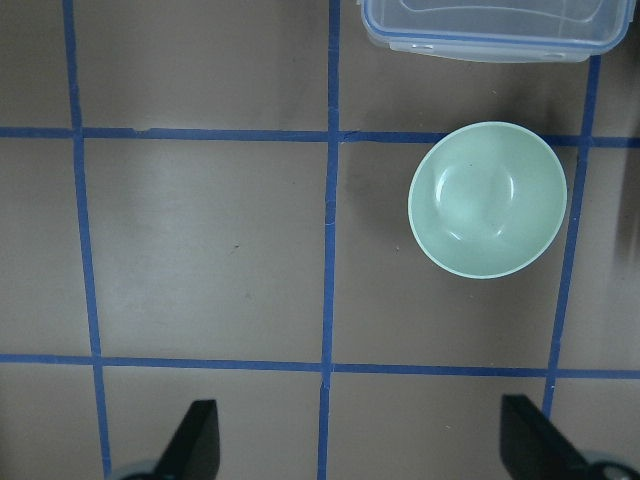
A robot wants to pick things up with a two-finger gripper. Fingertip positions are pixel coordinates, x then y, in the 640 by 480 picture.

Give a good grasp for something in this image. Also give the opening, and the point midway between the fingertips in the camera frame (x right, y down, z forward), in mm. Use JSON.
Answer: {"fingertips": [[486, 180], [517, 117]], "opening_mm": 59, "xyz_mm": [160, -81, 414]}

